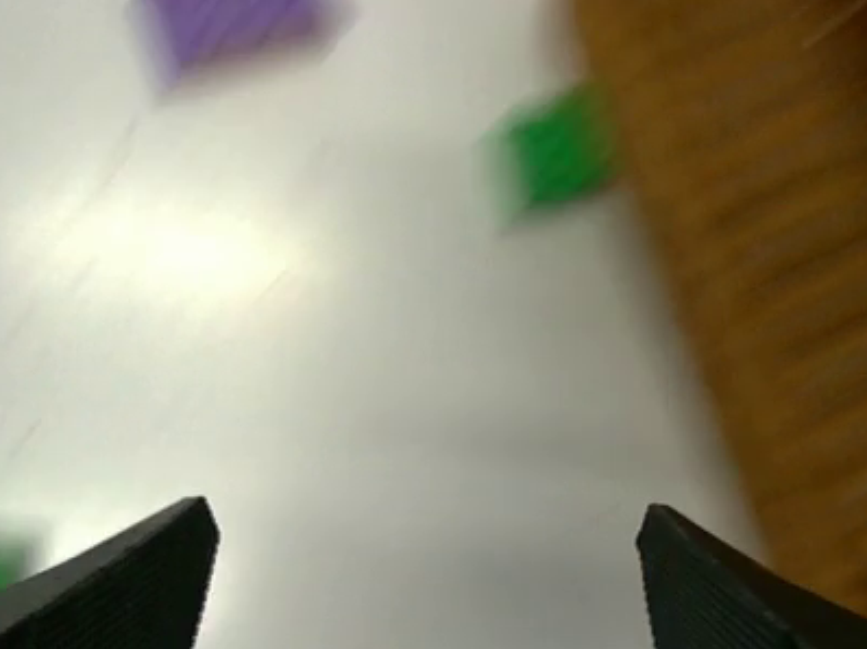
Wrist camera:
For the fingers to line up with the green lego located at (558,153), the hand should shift 0.038 metres right.
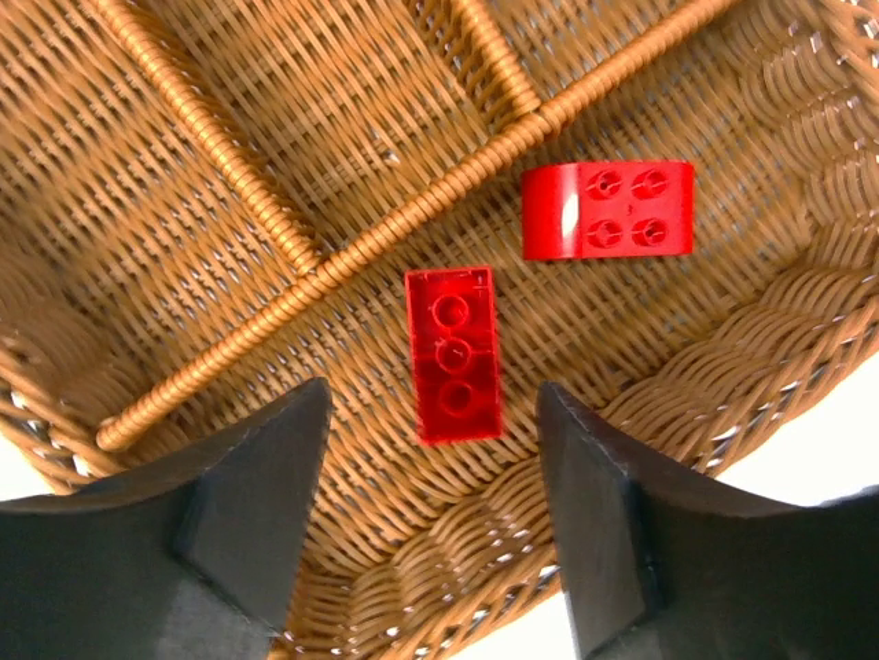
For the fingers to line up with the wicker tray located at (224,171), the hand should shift 0.061 metres left.
